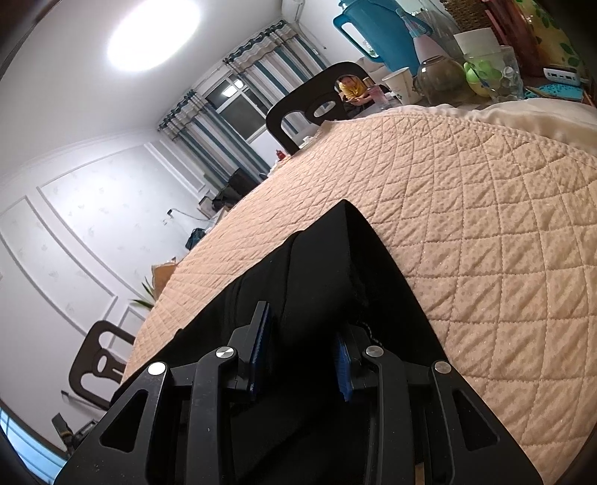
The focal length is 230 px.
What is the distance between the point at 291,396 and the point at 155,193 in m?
3.271

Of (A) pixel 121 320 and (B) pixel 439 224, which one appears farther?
(A) pixel 121 320

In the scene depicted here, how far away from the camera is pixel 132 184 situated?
228.5 centimetres

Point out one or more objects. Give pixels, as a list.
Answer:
- black pants (317, 283)
- blue jug (377, 33)

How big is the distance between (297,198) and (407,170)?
8.07 inches

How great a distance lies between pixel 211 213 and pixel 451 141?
12.136 feet

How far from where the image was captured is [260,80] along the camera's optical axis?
3339 millimetres

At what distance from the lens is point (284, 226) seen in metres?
0.344

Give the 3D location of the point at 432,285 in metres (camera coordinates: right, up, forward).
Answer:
(0.084, -0.022, 0.123)

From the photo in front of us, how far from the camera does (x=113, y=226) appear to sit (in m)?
1.741

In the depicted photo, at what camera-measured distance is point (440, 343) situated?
97mm

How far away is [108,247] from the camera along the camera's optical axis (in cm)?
157.6

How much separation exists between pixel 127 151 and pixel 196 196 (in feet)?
4.695

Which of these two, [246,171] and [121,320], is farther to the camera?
[246,171]

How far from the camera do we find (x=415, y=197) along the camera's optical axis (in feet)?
0.609

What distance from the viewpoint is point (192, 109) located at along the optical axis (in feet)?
11.227

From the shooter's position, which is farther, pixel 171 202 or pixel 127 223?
pixel 171 202

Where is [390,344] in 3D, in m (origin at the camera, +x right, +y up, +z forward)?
(0.051, -0.051, 0.110)
